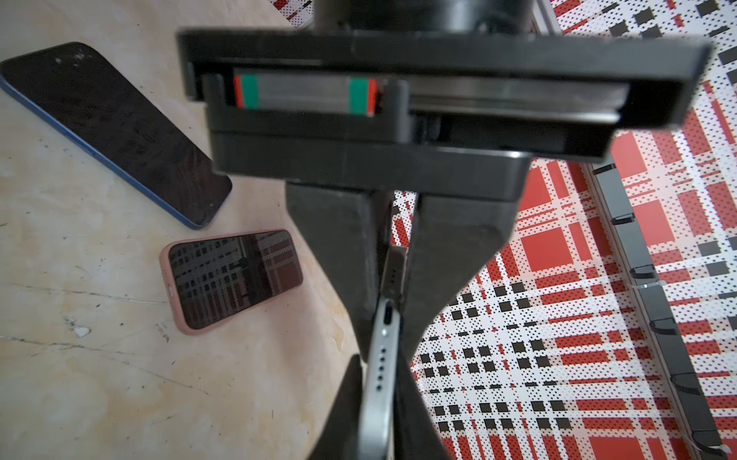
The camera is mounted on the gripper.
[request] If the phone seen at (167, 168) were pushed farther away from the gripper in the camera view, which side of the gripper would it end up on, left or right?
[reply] Left.
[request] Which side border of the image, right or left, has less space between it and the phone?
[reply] Left.
